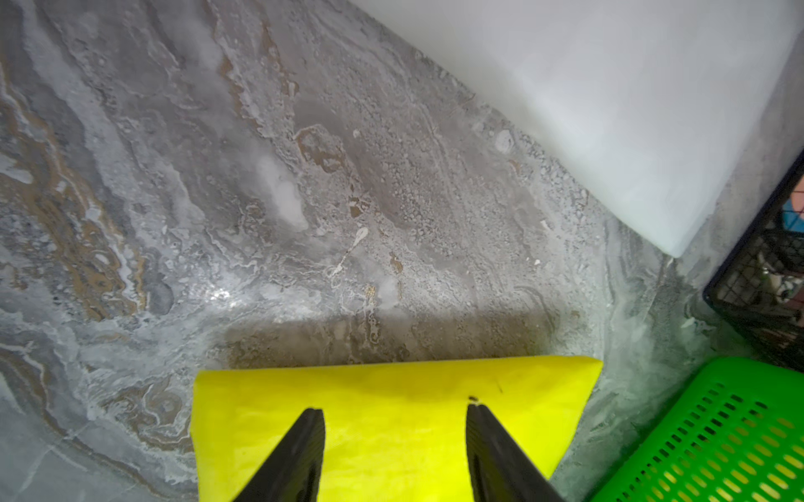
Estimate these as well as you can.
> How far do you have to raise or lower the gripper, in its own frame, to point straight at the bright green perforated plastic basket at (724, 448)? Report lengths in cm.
12.0 cm down.
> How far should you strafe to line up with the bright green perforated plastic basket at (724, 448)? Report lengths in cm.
23.5 cm to the right.
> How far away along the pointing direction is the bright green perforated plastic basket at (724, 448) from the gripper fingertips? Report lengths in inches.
2.3 in.
